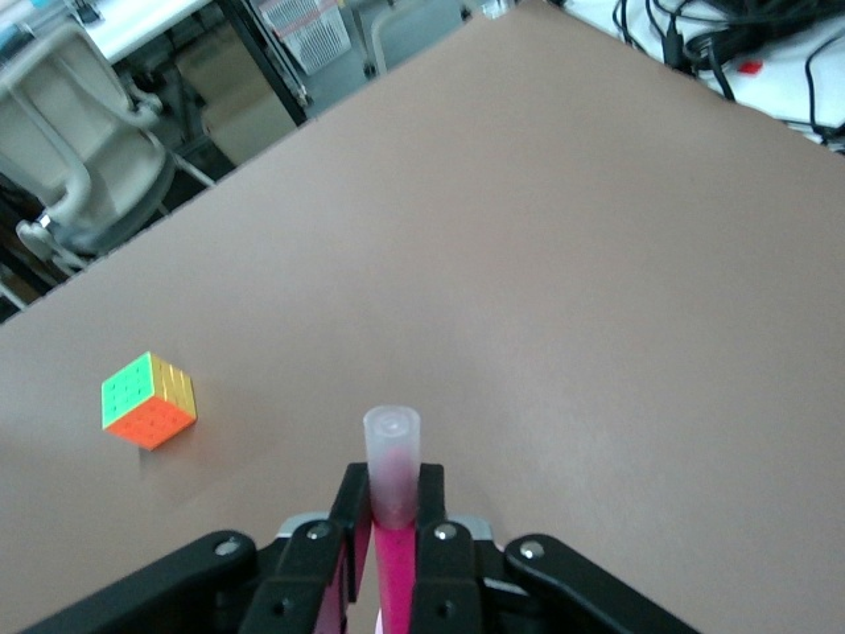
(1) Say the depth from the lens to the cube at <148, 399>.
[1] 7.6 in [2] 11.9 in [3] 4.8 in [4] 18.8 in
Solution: [4]
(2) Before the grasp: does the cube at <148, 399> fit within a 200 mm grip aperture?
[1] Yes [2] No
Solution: [1]
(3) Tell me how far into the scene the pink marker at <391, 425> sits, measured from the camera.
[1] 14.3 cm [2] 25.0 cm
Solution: [1]
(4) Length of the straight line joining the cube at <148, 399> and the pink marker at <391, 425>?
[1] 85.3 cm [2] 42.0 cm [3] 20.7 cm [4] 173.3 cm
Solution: [2]
